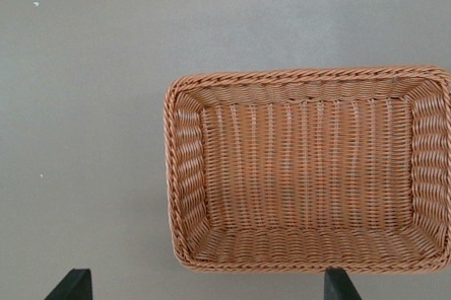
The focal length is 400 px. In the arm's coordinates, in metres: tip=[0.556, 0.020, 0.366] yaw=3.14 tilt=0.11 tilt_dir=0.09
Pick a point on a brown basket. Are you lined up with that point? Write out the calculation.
Brown basket: at (304, 169)
Spot straight below the gripper: (257, 148)
Offset right in the image: about 0.061 m
Offset up in the image: about -0.028 m
Image right, in the arm's axes = (cos(yaw), sin(yaw)) = (cos(3.14), sin(3.14)) = (-1.000, 0.002)
Image up, in the arm's axes = (-sin(yaw), cos(yaw)) = (-0.002, -1.000)
Move = offset right * image right + offset up * image up = 0.061 * (-1.000, 0.002) + (-0.028) * (-0.002, -1.000) = (-0.061, 0.028) m
Goal = tip + move = (0.556, 0.020) + (-0.061, 0.028) = (0.495, 0.048) m
Length of the move = sqrt((-0.061)^2 + 0.028^2) = 0.067 m
Lined up (within 0.02 m)? 0.067 >= 0.02, so no
